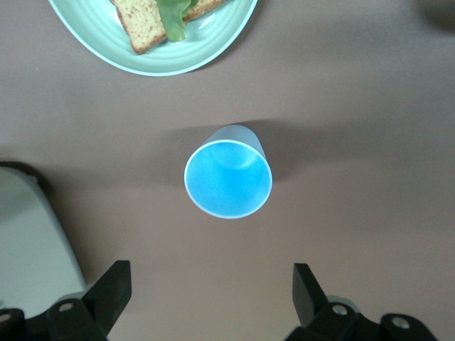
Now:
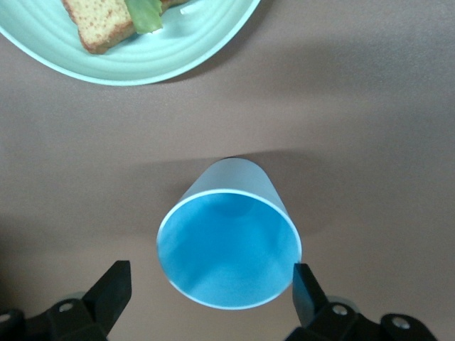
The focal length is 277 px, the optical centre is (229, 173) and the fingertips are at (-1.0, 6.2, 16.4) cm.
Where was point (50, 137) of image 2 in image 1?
[105, 111]
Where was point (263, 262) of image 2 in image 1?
[251, 192]
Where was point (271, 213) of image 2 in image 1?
[257, 160]
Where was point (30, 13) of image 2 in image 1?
[97, 28]
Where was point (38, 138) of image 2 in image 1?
[97, 112]
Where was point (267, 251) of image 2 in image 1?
[255, 185]
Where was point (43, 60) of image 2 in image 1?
[103, 57]
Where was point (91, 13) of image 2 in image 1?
[139, 29]
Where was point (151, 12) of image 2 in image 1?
[179, 29]
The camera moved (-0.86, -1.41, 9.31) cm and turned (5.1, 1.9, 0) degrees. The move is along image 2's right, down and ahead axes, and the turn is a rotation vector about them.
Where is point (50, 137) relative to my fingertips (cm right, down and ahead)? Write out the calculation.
In image 1: (105, 111)
Lens distortion: small
Corrected for the turn = (105, 111) rotated by (-5.1, -1.9, 0) degrees = (96, 136)
Parallax in x = 96 - 50 = 46 px
Pixels from centre = 96 - 229 = -133 px
Depth = (focal length * move right - pixels from centre * move ahead) / parallax = (277 * (-0.86) - (-133) * 9.31) / 46 = (-238.22 - (-1238.23)) / 46 = 1000.01 / 46 = 21.7 cm
Right of the camera ~ -14.3 cm
Down from the camera ~ -2.9 cm
From the fingertips = (right, down, depth) - fingertips = (-14.3, -2.9, 21.7) - (-1.0, 6.2, 16.4) = (-13.3, -9.1, 5.3) cm
If I closed now, would that point be between the fingertips? no
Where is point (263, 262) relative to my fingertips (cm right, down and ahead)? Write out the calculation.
In image 1: (251, 192)
Lens distortion: small
Corrected for the turn = (251, 192) rotated by (-5.1, -1.9, 0) degrees = (242, 217)
Parallax in y = 217 - 262 = -45 px
Pixels from centre = 217 - 173 = 44 px
Depth = (focal length * move down - pixels from centre * move ahead) / parallax = (277 * (-1.41) - 44 * 9.31) / (-45) = (-390.57 - 409.64) / (-45) = -800.21 / (-45) = 17.8 cm
Right of the camera = (x - centre x) * depth / focal length = (263 - 229) * 17.8 / 277 = 2.2 cm
Down from the camera = (y - centre y) * depth / focal length = (262 - 173) * 17.8 / 277 = 5.7 cm
From the fingertips = (right, down, depth) - fingertips = (2.2, 5.7, 17.8) - (-1.0, 6.2, 16.4) = (3.2, -0.5, 1.4) cm
If I closed now, would that point be between the fingertips? maybe
